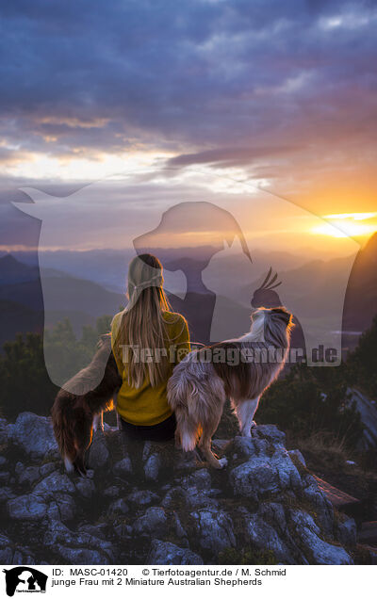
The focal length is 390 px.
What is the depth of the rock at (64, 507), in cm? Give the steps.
Opposite edges: (63, 493), (70, 521)
Physical span ≈ 27.8 cm
Span in the image = √((70 − 63)² + (521 − 493)²) = 29 px
Distance from the camera = focal length × physical span ÷ span in the image = 390 × 27.8 ÷ 29 = 373.9 cm
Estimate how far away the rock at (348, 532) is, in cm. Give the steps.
Opposite edges: (345, 515), (345, 547)
Physical span ≈ 32.2 cm
Span in the image = 547 − 515 = 32 px
Distance from the camera = focal length × physical span ÷ span in the image = 390 × 32.2 ÷ 32 = 392.4 cm
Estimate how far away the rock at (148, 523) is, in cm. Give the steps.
Opposite edges: (133, 525), (166, 524)
Physical span ≈ 30.9 cm
Span in the image = √((166 − 133)² + (525 − 524)²) = 33 px
Distance from the camera = focal length × physical span ÷ span in the image = 390 × 30.9 ÷ 33 = 365.2 cm
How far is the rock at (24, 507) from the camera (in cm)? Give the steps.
Opposite edges: (7, 507), (47, 507)
Physical span ≈ 38.1 cm
Span in the image = 47 − 7 = 40 px
Distance from the camera = focal length × physical span ÷ span in the image = 390 × 38.1 ÷ 40 = 371.5 cm
